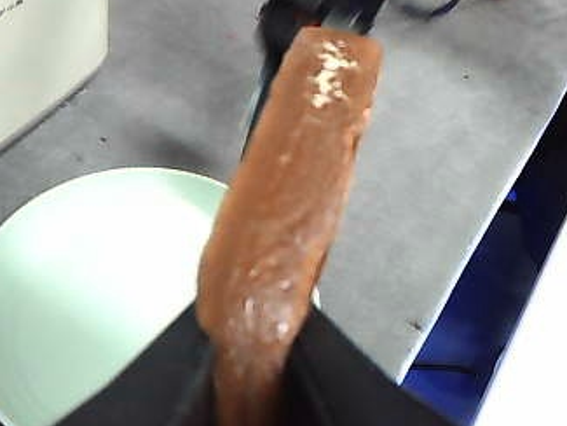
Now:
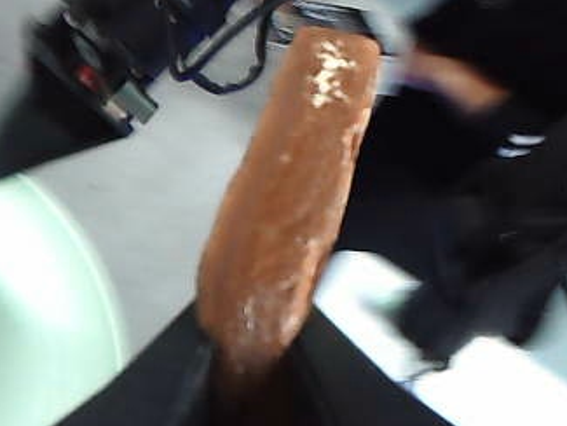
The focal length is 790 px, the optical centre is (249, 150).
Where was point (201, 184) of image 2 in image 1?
[423, 126]
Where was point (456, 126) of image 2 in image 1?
out of view
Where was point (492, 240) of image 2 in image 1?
out of view
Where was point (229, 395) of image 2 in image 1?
moved
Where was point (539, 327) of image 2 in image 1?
out of view
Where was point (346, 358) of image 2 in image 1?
on the gripper
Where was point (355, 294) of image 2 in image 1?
out of view
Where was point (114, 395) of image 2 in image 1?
on the gripper
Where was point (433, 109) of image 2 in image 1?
out of view
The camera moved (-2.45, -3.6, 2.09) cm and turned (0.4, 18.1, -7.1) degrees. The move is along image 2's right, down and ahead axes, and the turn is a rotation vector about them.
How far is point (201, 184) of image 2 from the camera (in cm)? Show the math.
Same point in image 1: (423, 126)
Lens distortion: small
With the camera's turn undone = (423, 126) rotated by (-0.4, -18.1, 7.1) degrees = (172, 138)
Shift in y = 138 - 184 = -46 px
Pixels from centre = 138 - 150 = -12 px
Depth = (focal length * move down - pixels from centre * move ahead) / shift = (790 * (-3.6) - (-12) * 2.09) / (-46) = (-2844 - (-25.08)) / (-46) = -2818.92 / (-46) = 61.3 cm
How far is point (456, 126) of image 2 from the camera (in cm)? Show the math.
Same point in image 1: out of view, so can't triangulate
Depth ~ 101.9 cm
